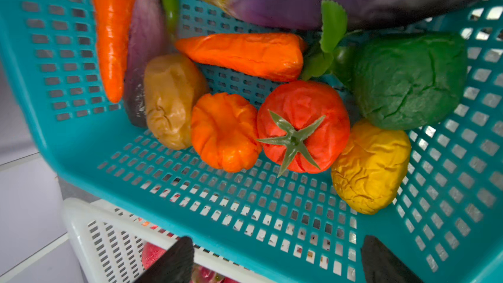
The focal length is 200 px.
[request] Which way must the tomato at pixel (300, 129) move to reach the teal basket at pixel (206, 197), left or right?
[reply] left
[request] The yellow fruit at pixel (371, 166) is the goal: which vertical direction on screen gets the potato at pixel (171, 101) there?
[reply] down
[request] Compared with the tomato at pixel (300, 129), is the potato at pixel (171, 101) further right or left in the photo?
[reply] left
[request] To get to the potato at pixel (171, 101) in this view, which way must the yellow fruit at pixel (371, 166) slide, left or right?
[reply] left
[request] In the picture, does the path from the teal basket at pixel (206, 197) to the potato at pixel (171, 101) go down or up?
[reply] up
